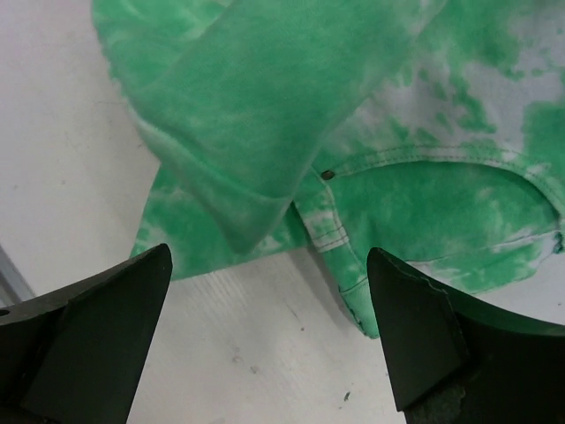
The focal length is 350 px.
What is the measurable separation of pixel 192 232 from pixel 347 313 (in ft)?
0.422

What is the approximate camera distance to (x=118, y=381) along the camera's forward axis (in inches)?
4.07

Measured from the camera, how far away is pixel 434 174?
200 mm

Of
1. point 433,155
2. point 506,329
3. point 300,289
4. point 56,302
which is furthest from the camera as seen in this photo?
point 300,289

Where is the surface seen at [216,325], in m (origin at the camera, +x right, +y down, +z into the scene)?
(-0.050, 0.082, 0.261)

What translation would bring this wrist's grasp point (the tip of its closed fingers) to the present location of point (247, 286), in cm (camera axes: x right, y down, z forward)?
(-2.0, 3.6, 11.1)

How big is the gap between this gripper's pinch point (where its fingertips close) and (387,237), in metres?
0.094

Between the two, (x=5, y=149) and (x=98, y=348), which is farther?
(x=5, y=149)

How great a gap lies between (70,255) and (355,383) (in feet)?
0.782

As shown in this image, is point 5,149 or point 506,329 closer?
point 506,329

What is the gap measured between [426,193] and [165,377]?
0.752ft

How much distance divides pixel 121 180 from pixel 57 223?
0.060 metres

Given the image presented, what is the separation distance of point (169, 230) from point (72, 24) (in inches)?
7.09

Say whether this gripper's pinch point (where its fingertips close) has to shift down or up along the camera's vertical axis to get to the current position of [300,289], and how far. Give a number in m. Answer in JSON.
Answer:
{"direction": "down", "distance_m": 0.037}

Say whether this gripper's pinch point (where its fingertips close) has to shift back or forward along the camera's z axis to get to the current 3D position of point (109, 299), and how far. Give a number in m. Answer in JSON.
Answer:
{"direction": "back", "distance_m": 0.052}

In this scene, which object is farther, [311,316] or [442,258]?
[311,316]

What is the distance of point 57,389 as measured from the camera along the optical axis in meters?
0.076

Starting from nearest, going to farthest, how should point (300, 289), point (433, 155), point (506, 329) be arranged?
point (506, 329), point (433, 155), point (300, 289)

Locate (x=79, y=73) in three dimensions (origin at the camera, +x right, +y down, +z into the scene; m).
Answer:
(-0.155, -0.109, 0.260)

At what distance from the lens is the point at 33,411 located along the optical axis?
7.2 centimetres

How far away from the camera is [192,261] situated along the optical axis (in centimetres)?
23.1

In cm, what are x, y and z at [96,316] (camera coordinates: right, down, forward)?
(-4.9, 2.6, 9.1)

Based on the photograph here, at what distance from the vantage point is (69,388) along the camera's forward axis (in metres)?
0.080

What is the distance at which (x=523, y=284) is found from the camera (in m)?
0.257

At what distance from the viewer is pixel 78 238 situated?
262mm

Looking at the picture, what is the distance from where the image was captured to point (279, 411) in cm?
26.1

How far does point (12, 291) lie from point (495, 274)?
1.135 feet
